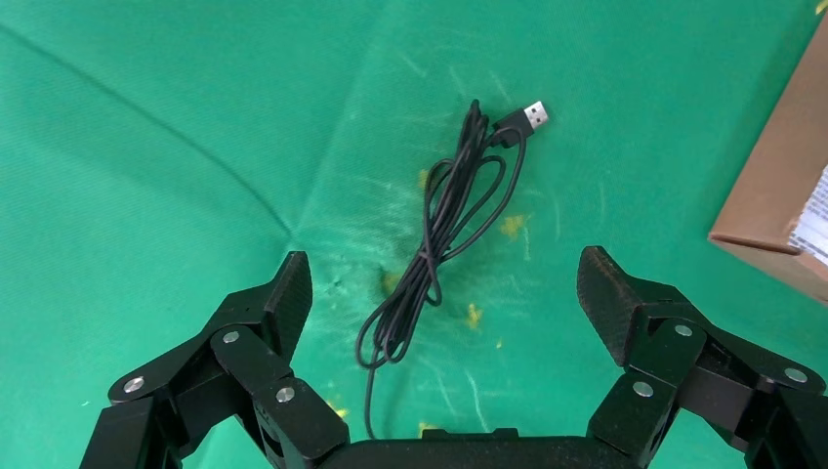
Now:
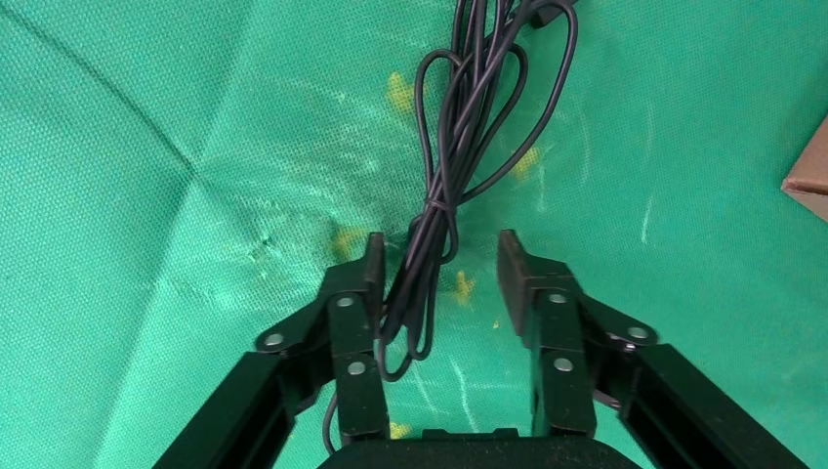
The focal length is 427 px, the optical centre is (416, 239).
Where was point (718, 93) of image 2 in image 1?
[649, 173]
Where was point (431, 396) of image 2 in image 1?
[451, 401]
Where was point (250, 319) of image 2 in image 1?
[323, 338]
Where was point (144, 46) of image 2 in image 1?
[268, 160]
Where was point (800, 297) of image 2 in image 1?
[738, 323]
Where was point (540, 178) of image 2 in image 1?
[525, 236]
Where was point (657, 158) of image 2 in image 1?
[610, 220]
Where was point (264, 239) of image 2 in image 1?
[335, 282]
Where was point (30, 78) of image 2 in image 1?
[200, 182]
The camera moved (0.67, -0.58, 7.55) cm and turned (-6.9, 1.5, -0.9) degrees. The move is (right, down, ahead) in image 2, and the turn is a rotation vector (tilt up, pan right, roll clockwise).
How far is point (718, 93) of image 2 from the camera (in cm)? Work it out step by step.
Same point in image 1: (649, 173)
Lens distortion: small
With the camera's turn undone = (649, 173) rotated by (6.9, -1.5, 0.9) degrees = (642, 124)
Disparity in x = 642 − 718 = -76 px
Pixels from centre = 642 − 416 = 226 px
Depth = (focal length × move right − pixels from centre × move ahead) ÷ disparity = (427 × 0.67 − 226 × 7.55) ÷ (-76) = (286.09 − 1706.3) ÷ (-76) = -1420.21 ÷ (-76) = 18.7 cm
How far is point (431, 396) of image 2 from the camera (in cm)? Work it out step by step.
Same point in image 1: (451, 401)
Lens distortion: small
With the camera's turn undone = (451, 401) rotated by (6.9, -1.5, 0.9) degrees = (437, 345)
Disparity in y = 345 − 396 = -51 px
Pixels from centre = 345 − 239 = 106 px
Depth = (focal length × move down − pixels from centre × move ahead) ÷ disparity = (427 × (-0.58) − 106 × 7.55) ÷ (-51) = (-247.66 − 800.3) ÷ (-51) = -1047.96 ÷ (-51) = 20.5 cm
